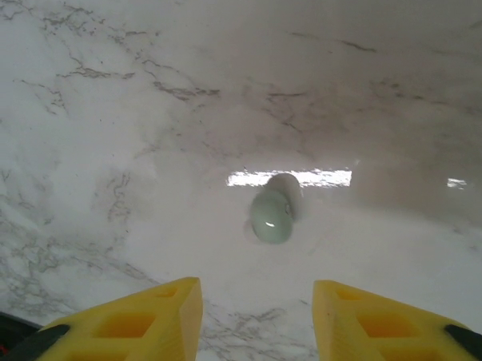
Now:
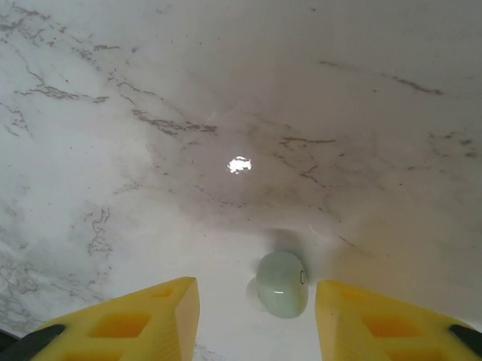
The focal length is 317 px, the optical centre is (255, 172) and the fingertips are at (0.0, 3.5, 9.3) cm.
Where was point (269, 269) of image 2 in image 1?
[261, 206]
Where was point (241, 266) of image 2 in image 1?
[239, 210]
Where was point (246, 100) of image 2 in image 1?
[241, 67]
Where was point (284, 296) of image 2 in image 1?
[274, 228]
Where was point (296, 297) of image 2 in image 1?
[283, 226]
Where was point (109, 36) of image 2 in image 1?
[138, 24]
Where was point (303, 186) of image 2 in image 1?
[285, 133]
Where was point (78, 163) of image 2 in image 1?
[105, 133]
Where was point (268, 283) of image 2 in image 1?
[261, 218]
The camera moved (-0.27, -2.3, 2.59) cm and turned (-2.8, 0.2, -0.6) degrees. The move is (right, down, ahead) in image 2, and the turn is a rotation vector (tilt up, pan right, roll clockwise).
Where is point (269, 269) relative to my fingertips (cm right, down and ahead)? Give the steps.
Match in image 1: (261, 206)
Lens distortion: small
Without the rotation = (261, 206) rotated by (2.8, -0.2, 0.6) degrees = (260, 190)
Shift in y = 190 - 269 = -79 px
Pixels from centre = 190 - 172 = 18 px
Depth = (focal length * move down - pixels from centre * move ahead) / shift = (317 * (-2.3) - 18 * 2.59) / (-79) = (-729.1 - 46.62) / (-79) = -775.72 / (-79) = 9.8 cm
Right of the camera = (x - centre x) * depth / focal length = (269 - 255) * 9.8 / 317 = 0.4 cm
Down from the camera = (y - centre y) * depth / focal length = (269 - 172) * 9.8 / 317 = 3.0 cm
Offset = (right, down, depth) - fingertips = (0.4, 3.0, 9.8) - (0.0, 3.5, 9.3) = (0.4, -0.5, 0.5) cm
Between the fingers? maybe
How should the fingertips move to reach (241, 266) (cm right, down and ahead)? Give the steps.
Match in image 1: (239, 210)
Lens distortion: small
Without the rotation = (239, 210) rotated by (2.8, -0.2, 0.6) degrees = (238, 194)
Shift in y = 194 - 266 = -72 px
Pixels from centre = 194 - 172 = 22 px
Depth = (focal length * move down - pixels from centre * move ahead) / shift = (317 * (-2.3) - 22 * 2.59) / (-72) = (-729.1 - 56.98) / (-72) = -786.08 / (-72) = 10.9 cm
Right of the camera = (x - centre x) * depth / focal length = (241 - 255) * 10.9 / 317 = -0.5 cm
Down from the camera = (y - centre y) * depth / focal length = (266 - 172) * 10.9 / 317 = 3.2 cm
Offset = (right, down, depth) - fingertips = (-0.5, 3.2, 10.9) - (0.0, 3.5, 9.3) = (-0.5, -0.3, 1.6) cm
Between the fingers? no
